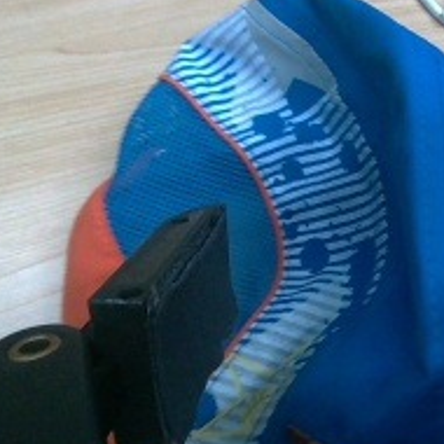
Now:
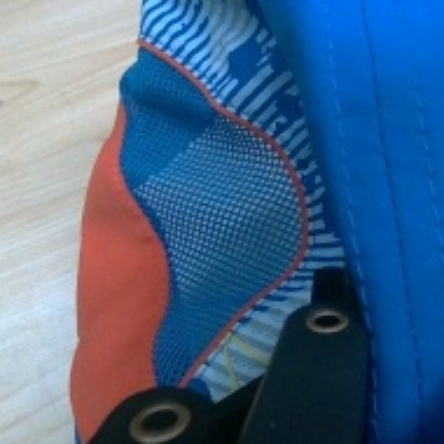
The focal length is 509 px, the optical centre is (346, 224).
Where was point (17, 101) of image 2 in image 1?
out of view
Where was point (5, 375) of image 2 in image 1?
out of view
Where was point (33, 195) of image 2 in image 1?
out of view
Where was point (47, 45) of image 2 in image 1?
out of view
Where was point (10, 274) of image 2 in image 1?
out of view
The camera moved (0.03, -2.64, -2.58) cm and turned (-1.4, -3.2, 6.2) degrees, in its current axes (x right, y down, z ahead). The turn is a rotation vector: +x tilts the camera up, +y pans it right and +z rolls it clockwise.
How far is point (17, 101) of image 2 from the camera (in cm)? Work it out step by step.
Same point in image 1: out of view, so can't triangulate
Depth ≈ 25.9 cm
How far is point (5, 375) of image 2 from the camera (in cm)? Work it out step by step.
Same point in image 1: out of view, so can't triangulate
Depth ≈ 20.3 cm
